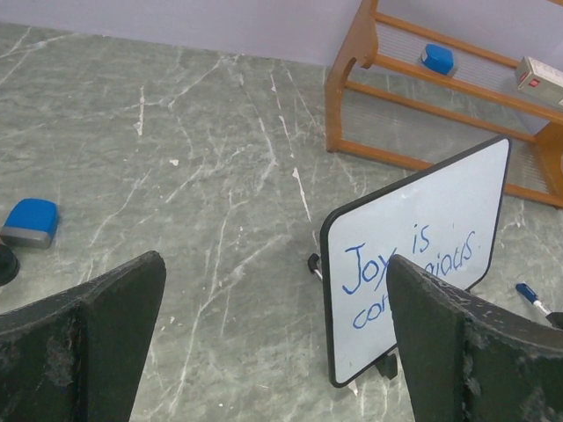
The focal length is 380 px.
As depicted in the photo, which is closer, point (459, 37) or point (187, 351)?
point (187, 351)

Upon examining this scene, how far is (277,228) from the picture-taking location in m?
0.516

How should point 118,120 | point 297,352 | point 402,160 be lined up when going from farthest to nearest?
point 402,160 > point 118,120 > point 297,352

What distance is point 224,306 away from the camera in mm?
436

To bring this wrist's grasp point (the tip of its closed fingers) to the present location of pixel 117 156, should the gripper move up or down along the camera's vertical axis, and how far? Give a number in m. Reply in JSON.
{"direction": "up", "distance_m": 0.092}

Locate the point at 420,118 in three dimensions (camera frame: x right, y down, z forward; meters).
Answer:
(0.281, -0.186, 0.756)

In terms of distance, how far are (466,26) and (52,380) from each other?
885 millimetres

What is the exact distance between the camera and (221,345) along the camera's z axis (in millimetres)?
410

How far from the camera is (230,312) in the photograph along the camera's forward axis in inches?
17.05

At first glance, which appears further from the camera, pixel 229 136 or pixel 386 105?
pixel 386 105

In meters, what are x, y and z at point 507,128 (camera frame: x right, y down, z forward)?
(0.489, -0.178, 0.806)

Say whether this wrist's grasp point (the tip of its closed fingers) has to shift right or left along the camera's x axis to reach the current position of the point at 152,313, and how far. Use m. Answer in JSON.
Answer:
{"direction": "left", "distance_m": 0.044}

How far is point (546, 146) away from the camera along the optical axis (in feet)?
2.527

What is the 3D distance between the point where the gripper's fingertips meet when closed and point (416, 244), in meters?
0.281

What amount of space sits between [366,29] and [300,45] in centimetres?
19.9

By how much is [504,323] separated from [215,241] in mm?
422

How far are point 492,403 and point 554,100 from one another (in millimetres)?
703

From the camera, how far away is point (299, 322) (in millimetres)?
449

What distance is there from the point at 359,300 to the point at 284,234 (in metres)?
0.175

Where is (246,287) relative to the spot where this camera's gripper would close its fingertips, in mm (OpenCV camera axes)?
(-39, 73, 307)

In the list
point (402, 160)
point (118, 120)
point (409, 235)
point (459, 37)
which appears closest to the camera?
point (409, 235)

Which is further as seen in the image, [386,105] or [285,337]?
[386,105]

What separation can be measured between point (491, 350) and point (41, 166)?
529mm

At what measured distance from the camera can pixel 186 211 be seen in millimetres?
492

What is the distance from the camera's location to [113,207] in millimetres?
468

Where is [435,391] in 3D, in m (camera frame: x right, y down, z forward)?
(0.040, 0.047, 0.096)

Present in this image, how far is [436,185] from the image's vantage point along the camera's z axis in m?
0.377
